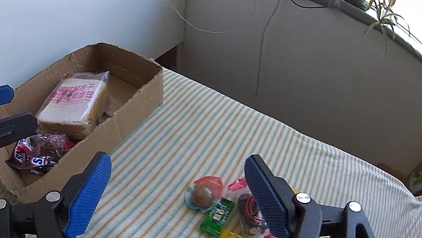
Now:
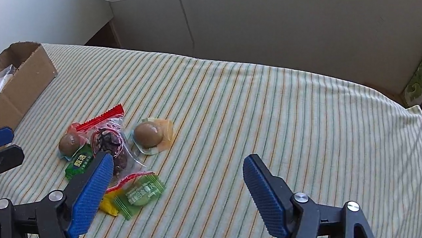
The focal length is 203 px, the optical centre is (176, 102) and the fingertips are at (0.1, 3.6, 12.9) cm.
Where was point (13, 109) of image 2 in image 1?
[117, 135]
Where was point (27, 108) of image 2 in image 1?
[128, 134]
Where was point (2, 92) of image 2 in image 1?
[112, 112]
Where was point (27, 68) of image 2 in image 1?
[146, 92]
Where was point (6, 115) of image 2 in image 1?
[109, 140]
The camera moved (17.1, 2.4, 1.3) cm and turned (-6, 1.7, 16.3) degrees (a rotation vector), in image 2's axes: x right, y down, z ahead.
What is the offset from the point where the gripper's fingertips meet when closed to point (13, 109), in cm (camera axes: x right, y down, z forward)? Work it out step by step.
Match in image 1: (117, 135)
Lens distortion: too large to triangulate
Estimated depth ≈ 22.8 cm
Right of the camera ≈ -24.0 cm
Down from the camera ≈ 1.1 cm
Offset = (right, down, depth) − fingertips = (-24.0, 1.1, 22.8) − (0.1, 3.6, 12.9) = (-24.1, -2.5, 9.9) cm
If I closed now, would that point be between the fingertips? no
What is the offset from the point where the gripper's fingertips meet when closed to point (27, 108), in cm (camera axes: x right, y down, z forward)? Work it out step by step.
Match in image 1: (128, 134)
Lens distortion: too large to triangulate
Estimated depth ≈ 25.5 cm
Right of the camera ≈ -23.2 cm
Down from the camera ≈ 1.1 cm
Offset = (right, down, depth) − fingertips = (-23.2, 1.1, 25.5) − (0.1, 3.6, 12.9) = (-23.3, -2.5, 12.6) cm
If I closed now, would that point be between the fingertips? no
